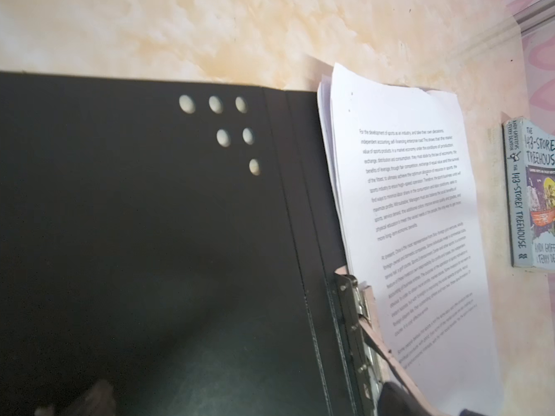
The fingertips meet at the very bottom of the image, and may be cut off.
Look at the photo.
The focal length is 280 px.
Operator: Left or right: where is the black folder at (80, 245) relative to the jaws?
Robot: left
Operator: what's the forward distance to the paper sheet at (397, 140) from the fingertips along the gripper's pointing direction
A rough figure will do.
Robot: 0.17 meters
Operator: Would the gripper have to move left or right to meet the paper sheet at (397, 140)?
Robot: right
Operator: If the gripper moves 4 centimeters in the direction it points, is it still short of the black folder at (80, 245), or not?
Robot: nope
